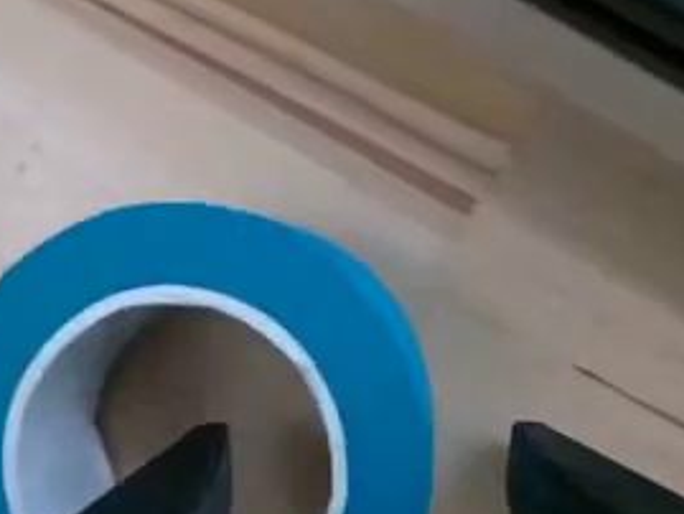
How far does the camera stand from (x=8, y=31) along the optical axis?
12.2 cm

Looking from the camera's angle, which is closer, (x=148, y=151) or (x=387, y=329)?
(x=387, y=329)

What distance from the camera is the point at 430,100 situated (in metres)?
0.114

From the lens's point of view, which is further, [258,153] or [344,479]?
[258,153]

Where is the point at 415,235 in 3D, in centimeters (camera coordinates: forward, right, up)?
(11.4, 1.0, 0.3)

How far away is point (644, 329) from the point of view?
110 mm

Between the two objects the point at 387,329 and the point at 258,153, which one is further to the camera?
the point at 258,153

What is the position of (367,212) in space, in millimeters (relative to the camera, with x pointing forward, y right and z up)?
(115, 3, 6)

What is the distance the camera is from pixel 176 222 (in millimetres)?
99

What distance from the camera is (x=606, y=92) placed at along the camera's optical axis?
112mm

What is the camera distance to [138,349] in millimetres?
117

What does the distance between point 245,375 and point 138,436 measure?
0.060 ft

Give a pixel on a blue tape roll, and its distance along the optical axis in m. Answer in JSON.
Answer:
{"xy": [387, 426], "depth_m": 0.095}

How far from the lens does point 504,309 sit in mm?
112

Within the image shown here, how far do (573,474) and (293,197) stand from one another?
5.3cm

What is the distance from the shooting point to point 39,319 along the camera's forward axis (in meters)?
0.101

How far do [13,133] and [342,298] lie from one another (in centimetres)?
5.9
